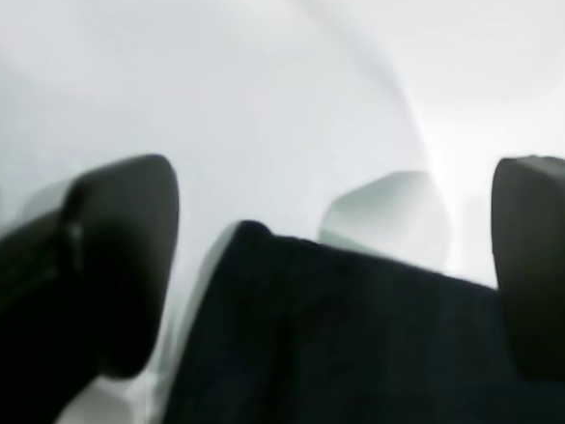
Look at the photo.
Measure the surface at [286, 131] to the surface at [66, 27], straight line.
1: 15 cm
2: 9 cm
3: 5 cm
3: 5 cm
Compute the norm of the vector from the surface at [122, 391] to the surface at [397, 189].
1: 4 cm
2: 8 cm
2: 8 cm
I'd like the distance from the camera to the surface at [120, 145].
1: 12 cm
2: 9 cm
1: 12 cm
